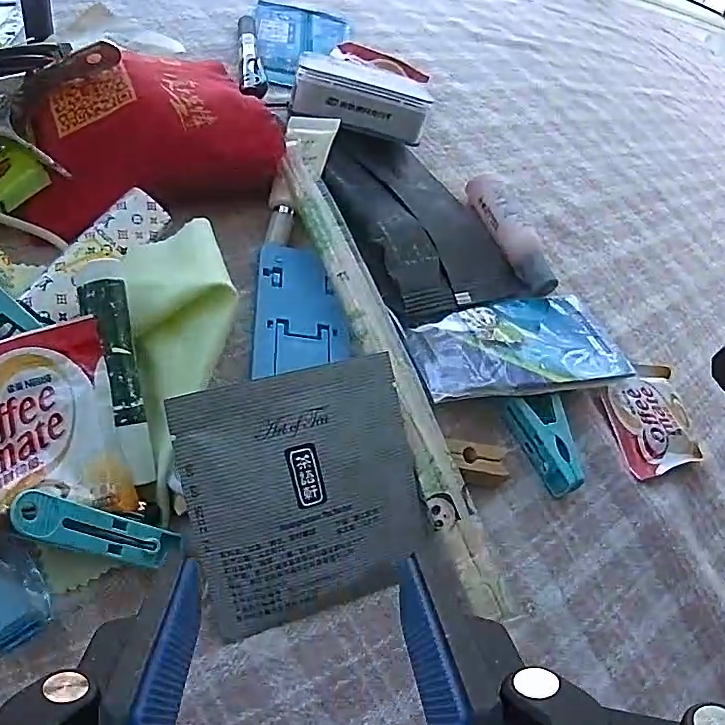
The real width of the grey tea sachet near column 297, row 490 is roughly 0.07 meters.
By my estimate, the grey tea sachet near column 297, row 490 is 0.18 meters from the camera.
Measured from the camera, the red pouch near column 153, row 121 is 0.22 meters away.
Looking through the camera, the white tin near column 362, row 96 is about 0.26 meters away.
The z-distance from the camera to the large Coffee mate packet near column 8, row 420 is 0.16 meters.
